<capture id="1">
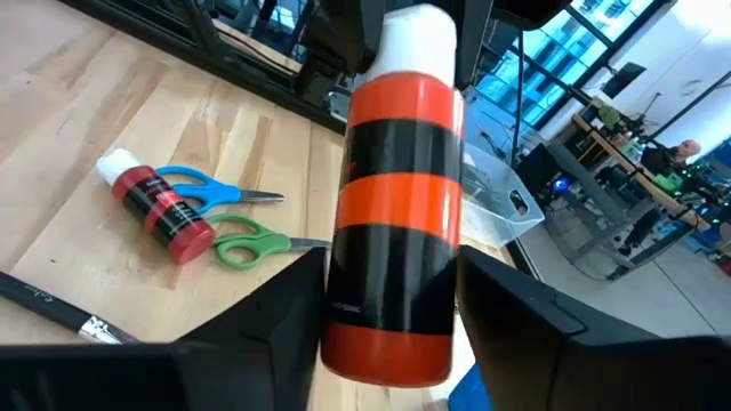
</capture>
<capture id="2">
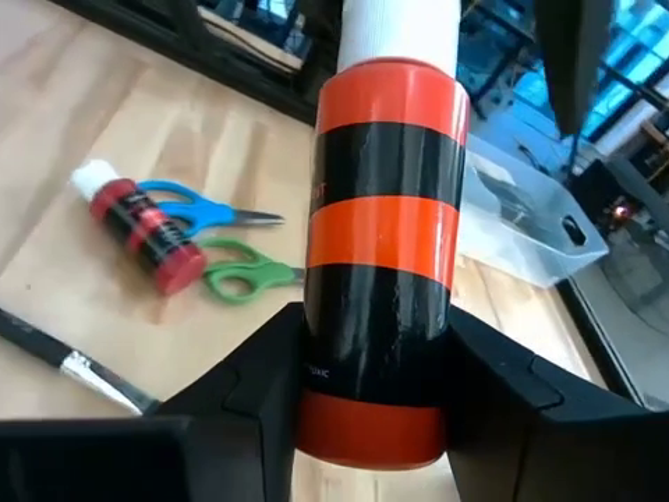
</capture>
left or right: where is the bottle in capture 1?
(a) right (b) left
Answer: b
